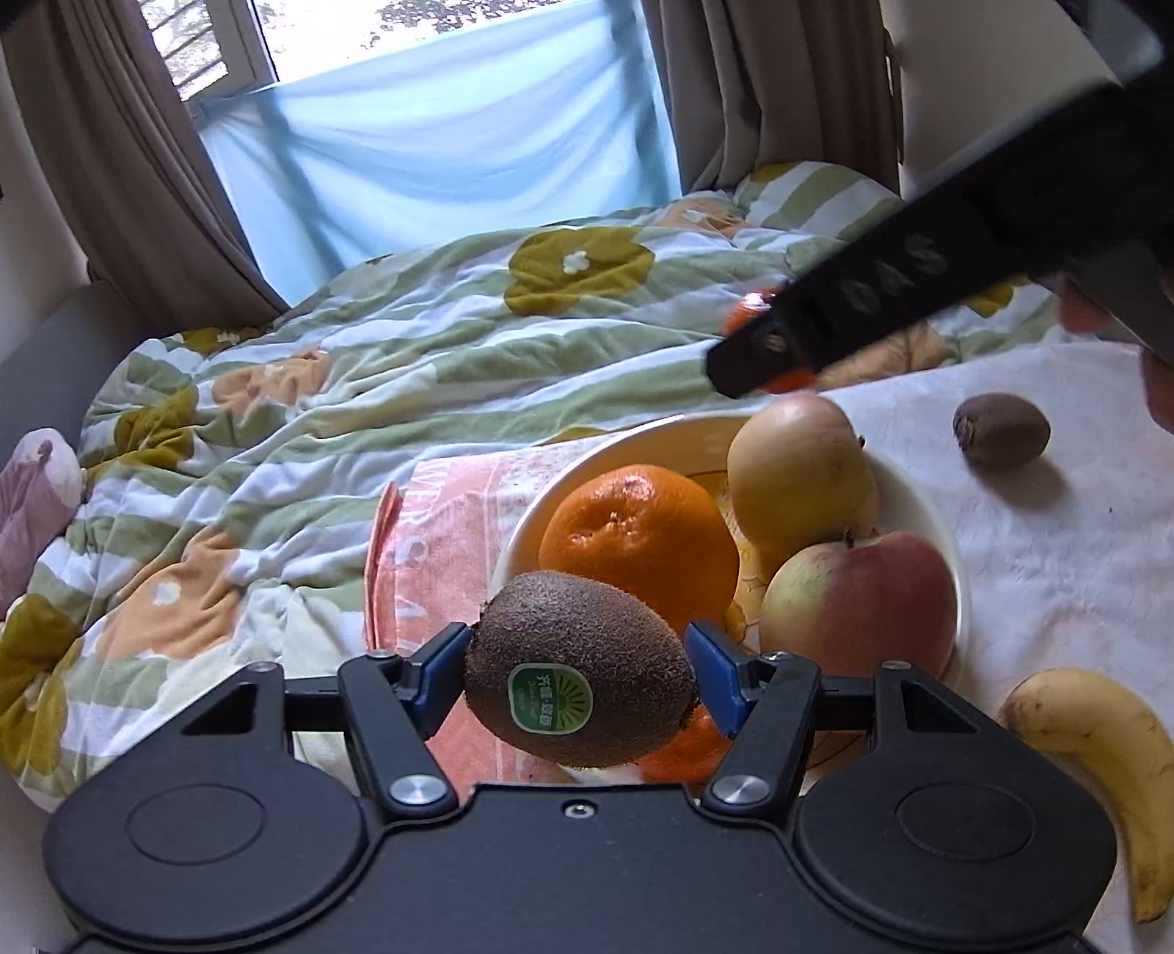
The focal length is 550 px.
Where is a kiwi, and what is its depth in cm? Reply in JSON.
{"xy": [577, 674], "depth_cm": 12.1}
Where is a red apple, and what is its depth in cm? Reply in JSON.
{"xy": [850, 607], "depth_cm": 14.7}
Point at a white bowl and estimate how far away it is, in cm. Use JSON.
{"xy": [690, 445], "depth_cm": 27.9}
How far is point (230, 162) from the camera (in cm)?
102.5
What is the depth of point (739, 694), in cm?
10.1
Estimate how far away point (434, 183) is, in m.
1.211
